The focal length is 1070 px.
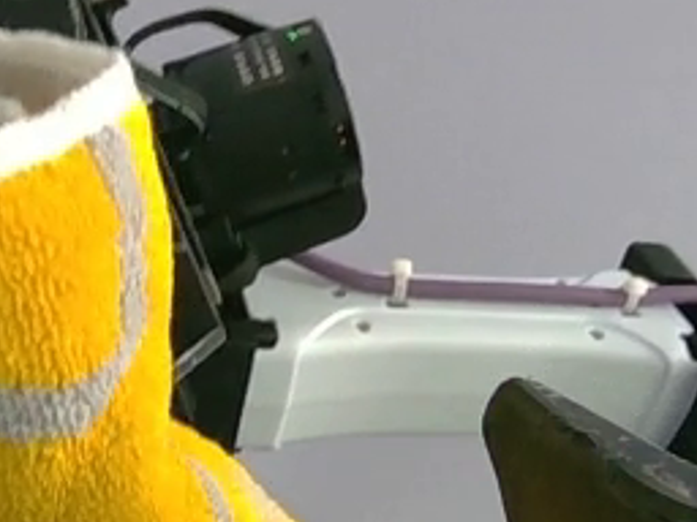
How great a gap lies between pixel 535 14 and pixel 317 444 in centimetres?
39.5

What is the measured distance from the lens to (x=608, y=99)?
81.6 cm

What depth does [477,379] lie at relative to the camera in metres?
0.403

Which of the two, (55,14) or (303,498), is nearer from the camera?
(55,14)

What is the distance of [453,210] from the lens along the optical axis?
2.778 ft

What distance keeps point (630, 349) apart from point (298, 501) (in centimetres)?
57.9

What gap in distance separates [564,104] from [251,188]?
537 mm

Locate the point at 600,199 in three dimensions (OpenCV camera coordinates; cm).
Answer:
(18.6, -4.6, 83.2)

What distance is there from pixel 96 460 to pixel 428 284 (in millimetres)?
274

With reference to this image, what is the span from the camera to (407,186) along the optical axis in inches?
33.08

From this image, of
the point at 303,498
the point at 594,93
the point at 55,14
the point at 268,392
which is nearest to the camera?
the point at 55,14

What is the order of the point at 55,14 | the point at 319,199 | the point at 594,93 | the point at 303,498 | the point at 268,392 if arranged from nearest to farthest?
the point at 55,14 → the point at 319,199 → the point at 268,392 → the point at 594,93 → the point at 303,498

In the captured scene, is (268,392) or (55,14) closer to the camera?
(55,14)

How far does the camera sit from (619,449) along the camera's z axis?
12.0 centimetres

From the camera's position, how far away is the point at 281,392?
1.211ft

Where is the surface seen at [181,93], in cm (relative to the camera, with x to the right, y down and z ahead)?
(-5.0, -4.9, 31.1)

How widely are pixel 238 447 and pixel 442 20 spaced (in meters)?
0.517

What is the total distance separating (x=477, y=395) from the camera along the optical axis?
1.334 ft

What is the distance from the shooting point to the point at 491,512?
3.073 ft

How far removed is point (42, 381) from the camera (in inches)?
5.27

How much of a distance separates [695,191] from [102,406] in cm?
74.2

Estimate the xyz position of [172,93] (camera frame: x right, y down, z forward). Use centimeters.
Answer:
(-5.2, -4.9, 30.7)
